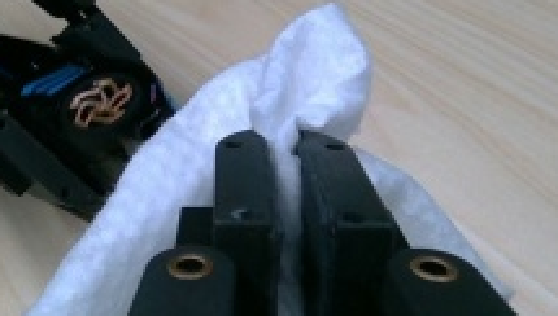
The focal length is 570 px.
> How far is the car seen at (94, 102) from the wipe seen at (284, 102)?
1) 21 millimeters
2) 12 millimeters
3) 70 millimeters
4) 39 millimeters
3
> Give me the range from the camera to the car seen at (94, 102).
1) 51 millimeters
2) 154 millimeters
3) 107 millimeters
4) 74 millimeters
2
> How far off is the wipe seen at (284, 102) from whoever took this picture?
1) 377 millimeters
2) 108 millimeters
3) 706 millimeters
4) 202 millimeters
2
